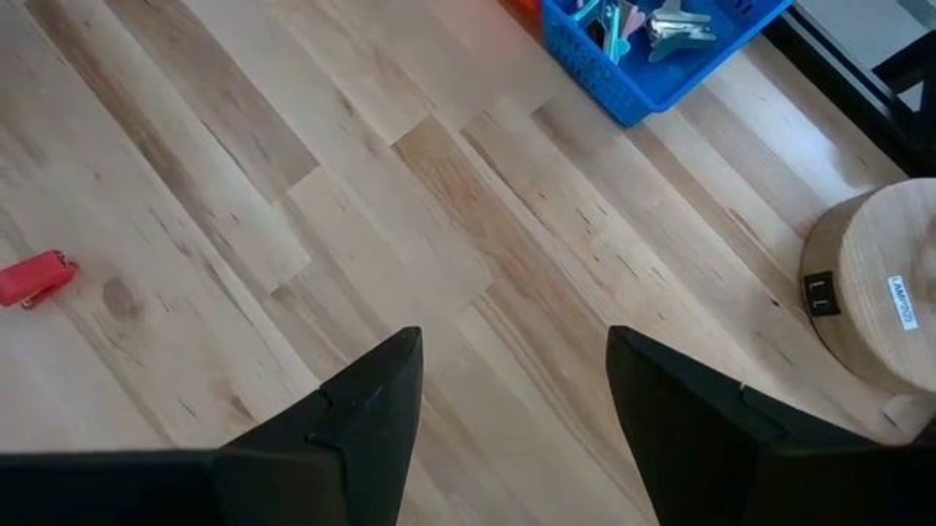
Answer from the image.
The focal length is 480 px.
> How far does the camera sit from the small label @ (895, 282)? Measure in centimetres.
The z-distance from the camera to the small label @ (895, 282) is 29cm.
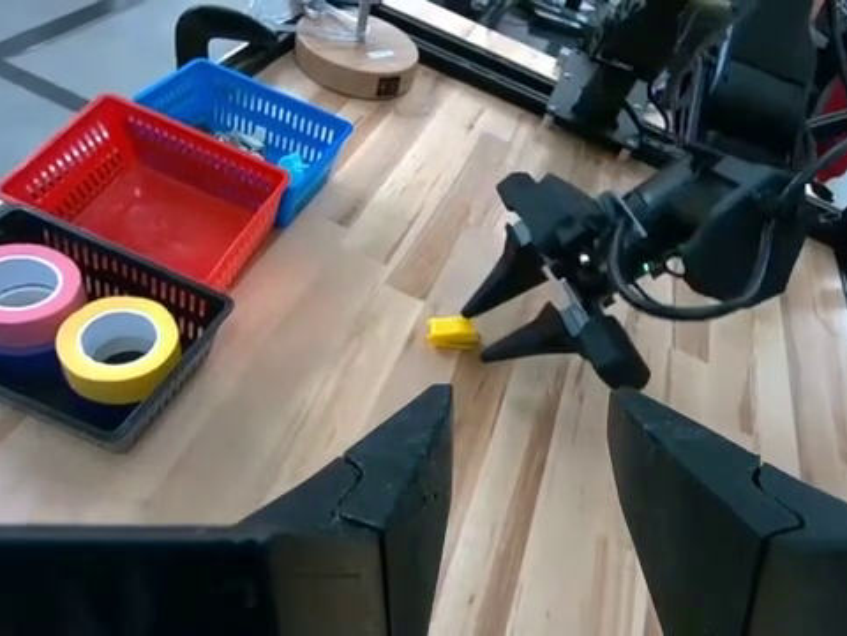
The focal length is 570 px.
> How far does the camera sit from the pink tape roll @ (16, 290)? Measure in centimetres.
The z-distance from the camera to the pink tape roll @ (16, 290) is 34cm.
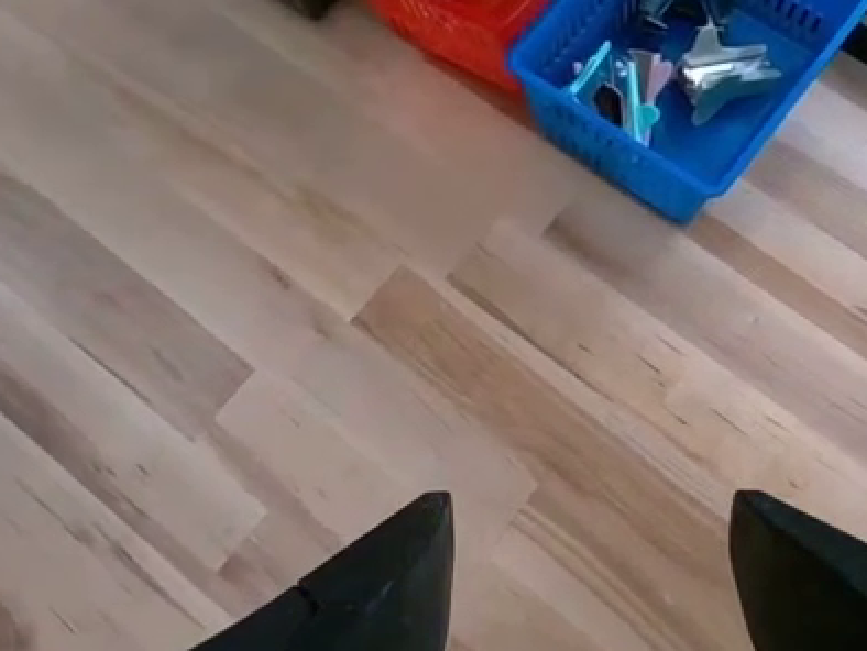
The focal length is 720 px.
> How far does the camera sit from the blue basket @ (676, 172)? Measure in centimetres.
The z-distance from the camera to the blue basket @ (676, 172) is 29cm.
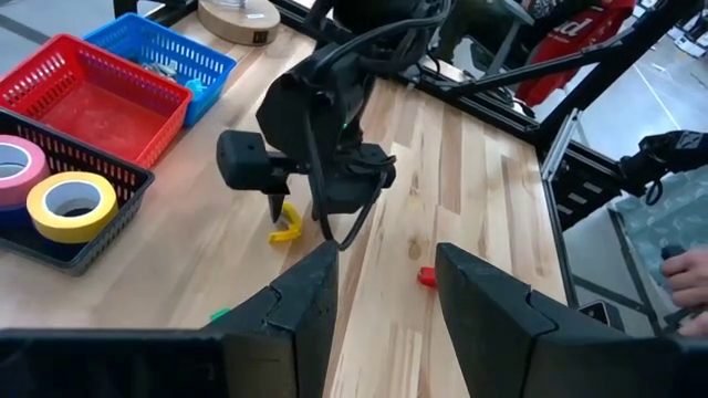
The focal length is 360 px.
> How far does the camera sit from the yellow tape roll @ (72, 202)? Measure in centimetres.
The z-distance from the camera to the yellow tape roll @ (72, 202) is 32cm.
